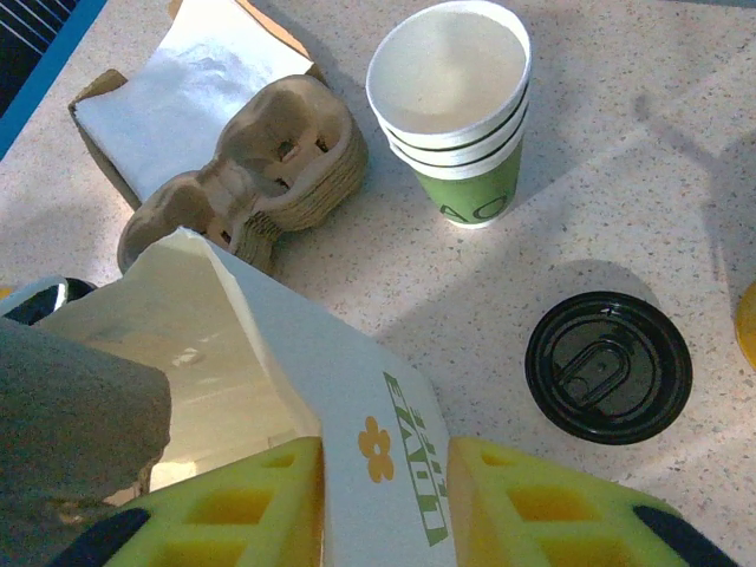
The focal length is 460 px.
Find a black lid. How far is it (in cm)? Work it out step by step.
Position in the image: (607, 359)
Opposite edges: (608, 292), (608, 443)
Span in pixels = 443 − 292 = 151 px
True span ≈ 8.9 cm
Depth = focal length × true span ÷ span in pixels = 460 × 8.9 ÷ 151 = 27.1 cm
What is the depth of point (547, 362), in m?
0.29
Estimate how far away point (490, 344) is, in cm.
33.6
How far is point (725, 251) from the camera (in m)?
0.31
